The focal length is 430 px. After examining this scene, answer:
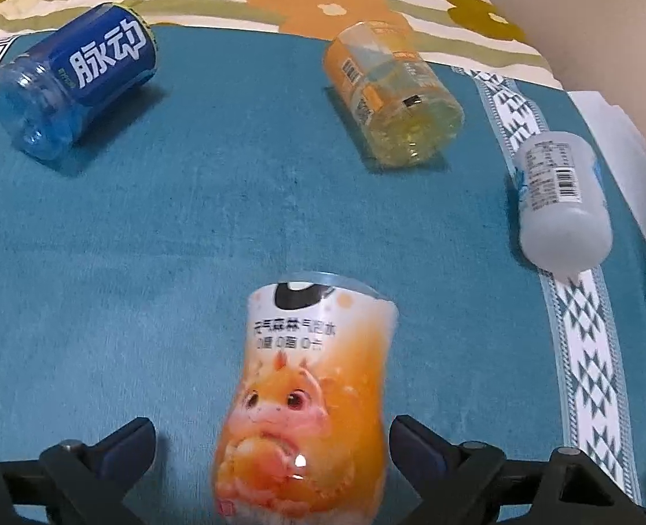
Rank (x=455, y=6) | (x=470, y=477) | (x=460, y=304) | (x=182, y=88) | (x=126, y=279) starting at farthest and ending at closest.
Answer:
1. (x=455, y=6)
2. (x=182, y=88)
3. (x=460, y=304)
4. (x=126, y=279)
5. (x=470, y=477)

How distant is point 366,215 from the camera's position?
23.6 centimetres

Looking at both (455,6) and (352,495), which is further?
(455,6)

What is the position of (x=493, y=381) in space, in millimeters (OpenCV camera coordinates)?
(91, 59, 208)

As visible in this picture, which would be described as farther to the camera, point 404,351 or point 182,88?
point 182,88

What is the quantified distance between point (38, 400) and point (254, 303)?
109 millimetres

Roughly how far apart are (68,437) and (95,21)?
21.6cm

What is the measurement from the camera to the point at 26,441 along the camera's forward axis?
141mm

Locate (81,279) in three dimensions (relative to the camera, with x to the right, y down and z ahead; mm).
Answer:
(-114, 5, 182)

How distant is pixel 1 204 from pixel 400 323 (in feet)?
0.735

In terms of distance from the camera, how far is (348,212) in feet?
0.769

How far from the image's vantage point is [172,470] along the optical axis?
0.503ft

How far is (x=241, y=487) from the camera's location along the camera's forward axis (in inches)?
4.30

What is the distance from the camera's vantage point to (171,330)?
0.181 m

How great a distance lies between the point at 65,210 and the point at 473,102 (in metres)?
0.303

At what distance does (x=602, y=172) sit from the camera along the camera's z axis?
0.334 metres

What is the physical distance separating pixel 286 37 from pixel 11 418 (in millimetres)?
312

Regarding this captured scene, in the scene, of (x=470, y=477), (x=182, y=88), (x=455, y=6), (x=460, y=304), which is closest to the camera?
(x=470, y=477)

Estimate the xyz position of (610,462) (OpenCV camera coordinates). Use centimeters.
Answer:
(18.4, 11.3, 20.3)

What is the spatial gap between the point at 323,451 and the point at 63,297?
0.466 feet

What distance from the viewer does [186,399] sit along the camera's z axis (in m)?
0.169

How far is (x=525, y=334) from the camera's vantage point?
22.7 centimetres
